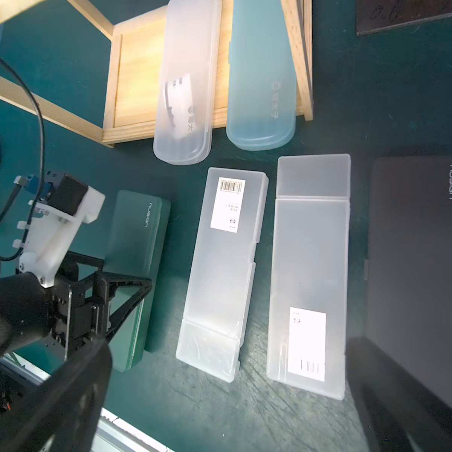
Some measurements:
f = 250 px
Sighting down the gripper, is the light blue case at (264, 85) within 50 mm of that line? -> No
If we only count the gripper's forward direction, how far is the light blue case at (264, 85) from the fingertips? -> 9.5 in
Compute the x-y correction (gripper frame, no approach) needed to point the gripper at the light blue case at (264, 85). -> Right by 1.7 in and up by 3.3 in
